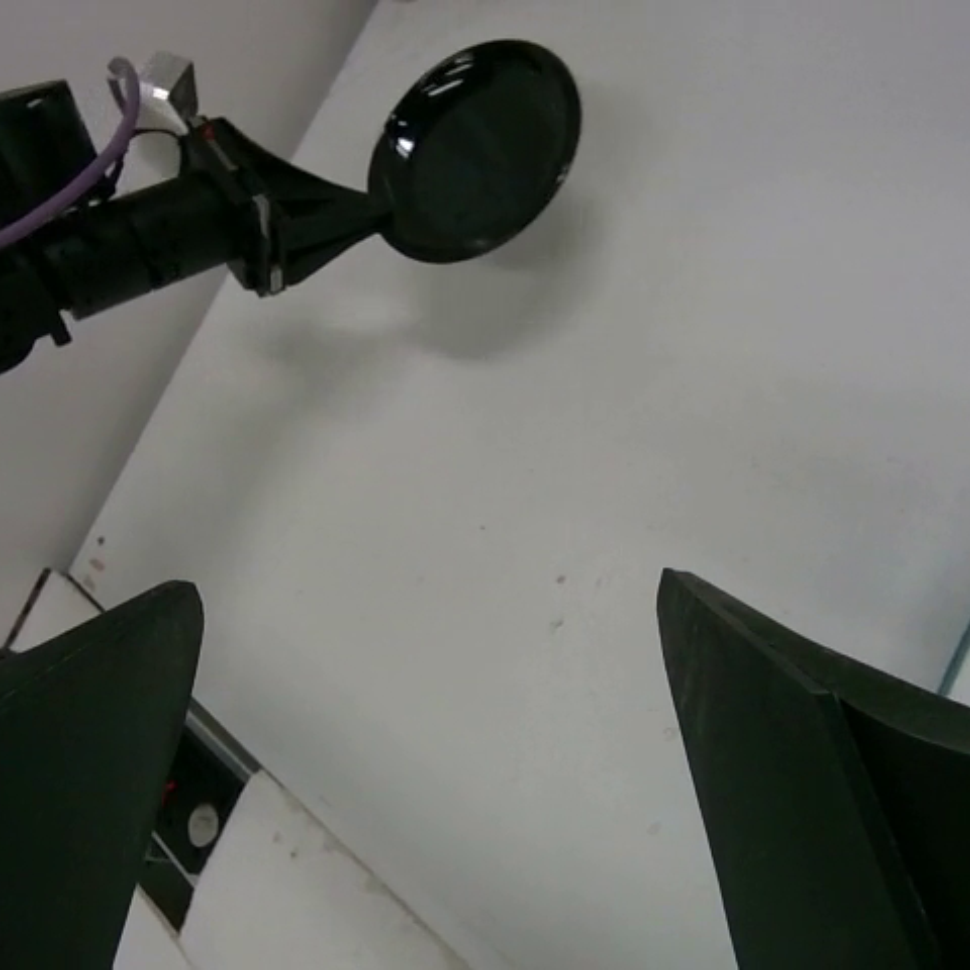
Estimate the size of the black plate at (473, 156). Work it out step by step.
Actual size ≈ 15.1 cm
Opposite edges: (386, 239), (562, 63)
Size in pixels = √((562 - 386)² + (239 - 63)²) = 249 px
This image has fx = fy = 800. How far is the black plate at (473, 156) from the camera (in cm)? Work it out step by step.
Depth = focal length · actual size / size in pixels = 800 · 15.1 / 249 = 48.5 cm
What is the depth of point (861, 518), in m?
0.382
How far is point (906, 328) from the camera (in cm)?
40.1
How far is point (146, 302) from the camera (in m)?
0.837
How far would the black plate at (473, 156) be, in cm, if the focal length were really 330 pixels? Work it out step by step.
Depth = focal length · actual size / size in pixels = 330 · 15.1 / 249 = 20.0 cm
